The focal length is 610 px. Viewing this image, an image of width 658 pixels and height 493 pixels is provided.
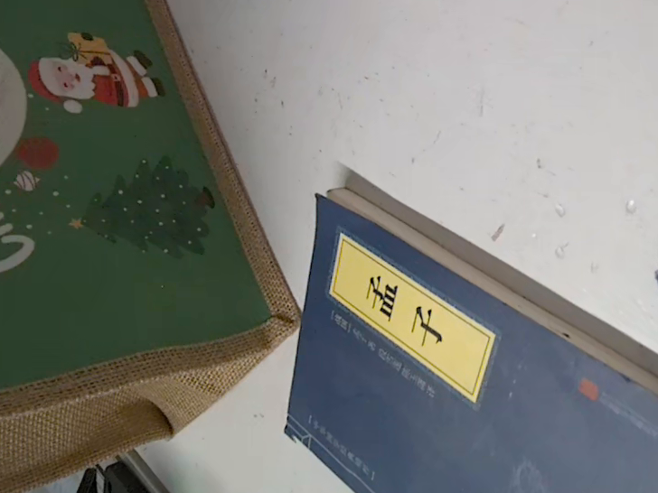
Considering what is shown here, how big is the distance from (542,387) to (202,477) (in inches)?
11.46

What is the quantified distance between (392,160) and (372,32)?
0.053 meters

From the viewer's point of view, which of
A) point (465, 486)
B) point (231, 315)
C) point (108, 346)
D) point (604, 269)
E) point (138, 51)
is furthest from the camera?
point (138, 51)

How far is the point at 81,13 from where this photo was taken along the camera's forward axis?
37.2 cm

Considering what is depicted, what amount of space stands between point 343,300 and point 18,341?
0.130 metres

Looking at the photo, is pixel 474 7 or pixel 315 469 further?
pixel 315 469

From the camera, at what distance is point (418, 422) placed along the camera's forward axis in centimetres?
26.6

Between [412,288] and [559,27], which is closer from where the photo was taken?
[559,27]

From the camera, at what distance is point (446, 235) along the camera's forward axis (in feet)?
0.837

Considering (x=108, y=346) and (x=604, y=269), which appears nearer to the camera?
(x=604, y=269)

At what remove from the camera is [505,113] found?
224 millimetres

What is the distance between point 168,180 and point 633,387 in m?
0.254

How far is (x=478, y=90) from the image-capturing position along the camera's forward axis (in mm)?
232

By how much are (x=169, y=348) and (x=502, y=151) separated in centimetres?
17.8

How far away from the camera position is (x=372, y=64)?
0.274m

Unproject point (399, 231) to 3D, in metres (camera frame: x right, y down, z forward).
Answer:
(0.032, -0.006, 0.265)

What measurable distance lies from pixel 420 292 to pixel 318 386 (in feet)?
0.291

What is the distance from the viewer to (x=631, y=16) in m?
0.181

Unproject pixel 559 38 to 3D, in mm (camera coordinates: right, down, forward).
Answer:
(81, -69, 202)

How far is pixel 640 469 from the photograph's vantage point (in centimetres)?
18.8

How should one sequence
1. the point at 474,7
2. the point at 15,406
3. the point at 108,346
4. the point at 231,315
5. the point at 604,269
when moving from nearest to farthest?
the point at 604,269
the point at 474,7
the point at 15,406
the point at 108,346
the point at 231,315

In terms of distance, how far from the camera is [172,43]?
384 millimetres

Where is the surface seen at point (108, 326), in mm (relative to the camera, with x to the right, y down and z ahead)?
(-92, 33, 305)
